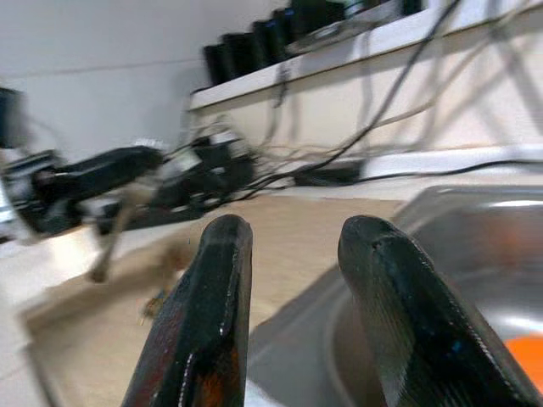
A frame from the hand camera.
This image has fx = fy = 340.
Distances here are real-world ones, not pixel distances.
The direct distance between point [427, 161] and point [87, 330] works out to 0.512m.
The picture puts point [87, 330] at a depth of 0.329m.
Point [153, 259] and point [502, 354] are 0.468m apart.
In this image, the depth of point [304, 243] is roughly 0.414m.
